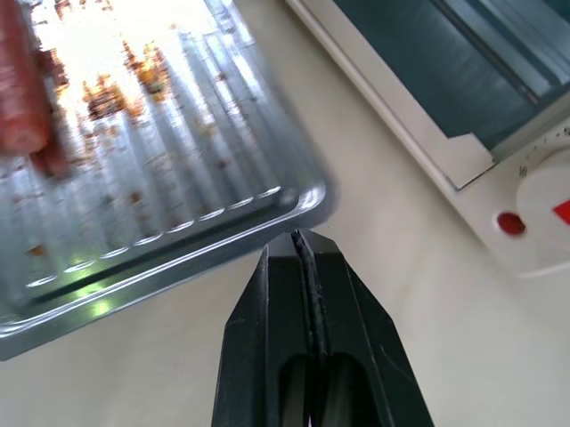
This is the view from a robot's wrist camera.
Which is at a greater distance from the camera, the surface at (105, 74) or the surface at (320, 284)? surface at (105, 74)
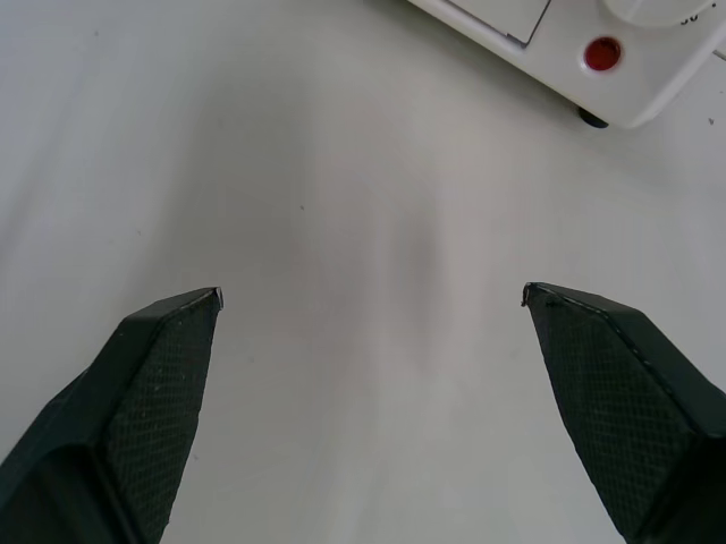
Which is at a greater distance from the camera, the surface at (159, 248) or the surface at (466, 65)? surface at (466, 65)
